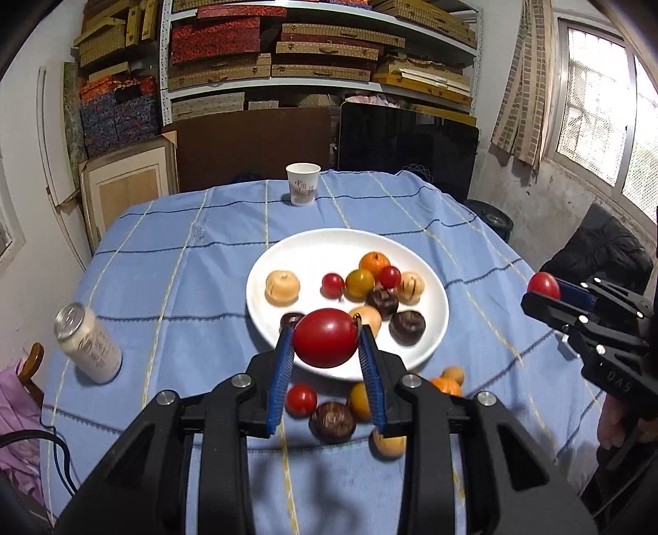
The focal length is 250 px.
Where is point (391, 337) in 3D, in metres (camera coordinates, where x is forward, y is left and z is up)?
(0.289, -0.080, -0.079)

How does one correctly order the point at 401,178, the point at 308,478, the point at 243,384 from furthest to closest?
the point at 401,178 > the point at 308,478 > the point at 243,384

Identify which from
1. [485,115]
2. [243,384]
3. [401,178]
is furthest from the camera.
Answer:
[485,115]

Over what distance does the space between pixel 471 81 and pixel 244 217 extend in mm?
1847

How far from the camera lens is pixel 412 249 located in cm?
44.6

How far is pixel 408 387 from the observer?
74mm

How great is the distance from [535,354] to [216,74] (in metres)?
1.506

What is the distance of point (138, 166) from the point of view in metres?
0.958

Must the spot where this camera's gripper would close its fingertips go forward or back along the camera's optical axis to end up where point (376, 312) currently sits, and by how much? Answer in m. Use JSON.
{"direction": "forward", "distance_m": 0.149}

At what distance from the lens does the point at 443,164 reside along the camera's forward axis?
1.408 meters

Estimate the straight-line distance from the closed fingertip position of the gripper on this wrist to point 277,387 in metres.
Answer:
0.054

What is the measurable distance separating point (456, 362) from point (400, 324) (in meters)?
0.092

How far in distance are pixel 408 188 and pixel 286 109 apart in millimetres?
856

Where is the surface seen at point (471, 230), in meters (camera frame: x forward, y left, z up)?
(0.504, -0.333, 0.094)

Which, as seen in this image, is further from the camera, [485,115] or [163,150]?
[485,115]

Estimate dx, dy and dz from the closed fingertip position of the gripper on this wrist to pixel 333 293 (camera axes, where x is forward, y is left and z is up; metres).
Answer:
(0.195, -0.011, 0.006)

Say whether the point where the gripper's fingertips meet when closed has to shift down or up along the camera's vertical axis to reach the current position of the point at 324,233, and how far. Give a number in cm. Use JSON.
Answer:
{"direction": "up", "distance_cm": 9.5}

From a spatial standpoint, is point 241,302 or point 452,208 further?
point 452,208

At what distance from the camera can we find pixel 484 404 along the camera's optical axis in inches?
2.38

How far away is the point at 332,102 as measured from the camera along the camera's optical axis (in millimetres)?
1200

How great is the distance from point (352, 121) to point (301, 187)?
89.0 centimetres

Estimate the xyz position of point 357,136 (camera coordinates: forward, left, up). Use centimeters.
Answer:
(119.9, -16.9, 71.5)

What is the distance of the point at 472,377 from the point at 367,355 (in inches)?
9.44

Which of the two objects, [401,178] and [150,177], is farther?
[150,177]

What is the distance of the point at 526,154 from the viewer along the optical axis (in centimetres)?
96.8

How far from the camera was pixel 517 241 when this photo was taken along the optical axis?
1303mm

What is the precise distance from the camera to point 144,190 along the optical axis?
3.335 ft
